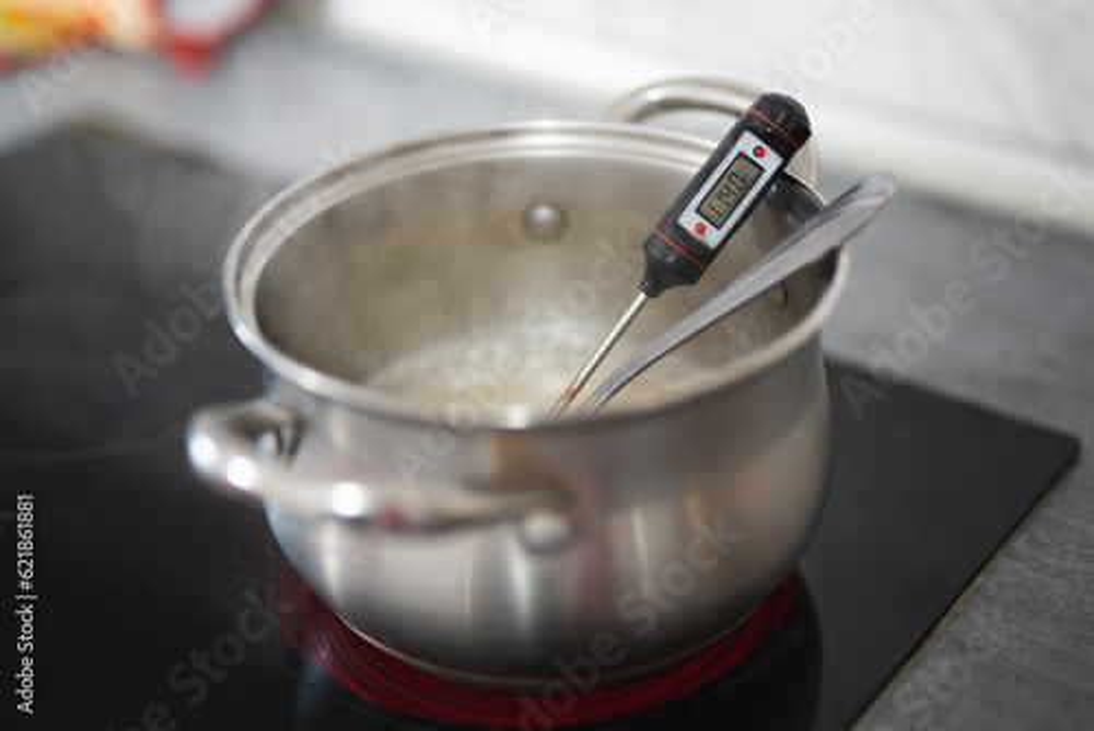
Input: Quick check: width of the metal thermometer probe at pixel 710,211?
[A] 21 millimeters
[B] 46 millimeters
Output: A
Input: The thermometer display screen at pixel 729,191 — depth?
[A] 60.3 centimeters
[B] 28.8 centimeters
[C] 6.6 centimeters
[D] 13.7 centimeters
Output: A
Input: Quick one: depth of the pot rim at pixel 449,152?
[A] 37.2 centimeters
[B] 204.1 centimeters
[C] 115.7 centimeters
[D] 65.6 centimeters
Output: D
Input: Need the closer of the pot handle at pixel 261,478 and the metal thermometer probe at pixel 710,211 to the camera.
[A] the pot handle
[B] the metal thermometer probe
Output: A
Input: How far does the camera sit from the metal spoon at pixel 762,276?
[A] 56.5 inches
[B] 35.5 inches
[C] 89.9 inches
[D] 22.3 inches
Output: D
